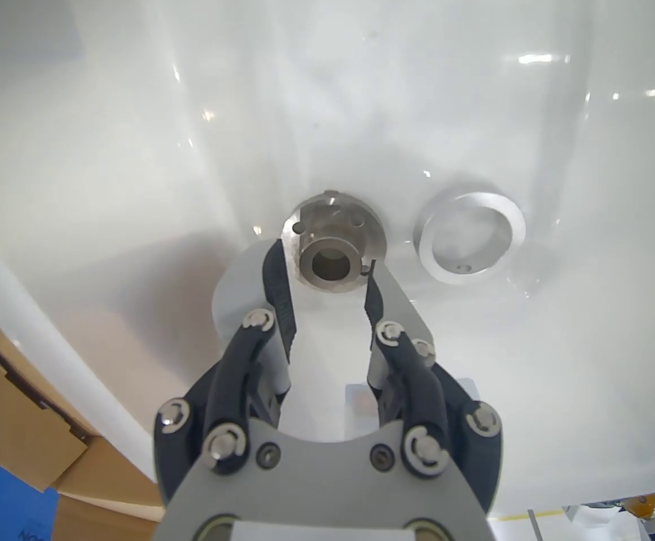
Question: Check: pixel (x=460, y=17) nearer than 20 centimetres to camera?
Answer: yes

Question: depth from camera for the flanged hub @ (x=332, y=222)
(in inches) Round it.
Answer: 5 inches

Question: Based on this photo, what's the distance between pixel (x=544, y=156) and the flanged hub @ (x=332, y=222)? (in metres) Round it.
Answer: 0.10 metres

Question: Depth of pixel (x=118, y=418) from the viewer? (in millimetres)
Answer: 83 millimetres

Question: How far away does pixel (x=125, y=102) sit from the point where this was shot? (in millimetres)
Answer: 115 millimetres

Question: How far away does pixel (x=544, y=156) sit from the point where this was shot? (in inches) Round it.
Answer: 5 inches

